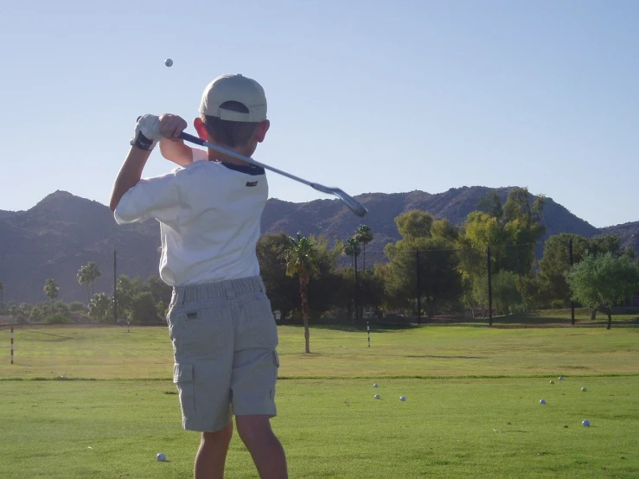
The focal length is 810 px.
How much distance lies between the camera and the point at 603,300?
65.4 metres

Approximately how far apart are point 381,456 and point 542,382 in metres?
12.7

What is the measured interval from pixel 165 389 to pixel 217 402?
12.4m

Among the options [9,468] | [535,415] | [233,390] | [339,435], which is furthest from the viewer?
[535,415]

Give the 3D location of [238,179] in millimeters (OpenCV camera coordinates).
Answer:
(-398, -294, 3971)

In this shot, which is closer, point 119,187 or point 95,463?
point 119,187

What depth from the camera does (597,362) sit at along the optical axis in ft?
103

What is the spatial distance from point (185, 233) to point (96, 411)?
7.40 m

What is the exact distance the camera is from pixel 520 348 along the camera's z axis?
46.9m

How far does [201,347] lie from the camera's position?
390 centimetres

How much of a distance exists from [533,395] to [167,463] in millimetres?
8529

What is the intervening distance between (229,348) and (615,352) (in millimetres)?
40983

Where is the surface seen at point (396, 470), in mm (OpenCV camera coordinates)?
(563, 1691, 5934)

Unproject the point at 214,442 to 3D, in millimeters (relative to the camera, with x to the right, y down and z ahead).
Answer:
(-540, 1038, 4152)

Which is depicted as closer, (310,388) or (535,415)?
(535,415)

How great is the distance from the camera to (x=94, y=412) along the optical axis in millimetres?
10391

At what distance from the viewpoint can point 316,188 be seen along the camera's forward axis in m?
3.97

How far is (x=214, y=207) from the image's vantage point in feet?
12.9

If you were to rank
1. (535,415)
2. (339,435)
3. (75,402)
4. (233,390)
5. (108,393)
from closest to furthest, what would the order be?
(233,390), (339,435), (535,415), (75,402), (108,393)

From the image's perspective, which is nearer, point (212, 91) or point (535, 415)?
point (212, 91)

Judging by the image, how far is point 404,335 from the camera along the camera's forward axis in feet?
225

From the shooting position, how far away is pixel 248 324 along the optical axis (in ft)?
13.0

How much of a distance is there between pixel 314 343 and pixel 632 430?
163 feet
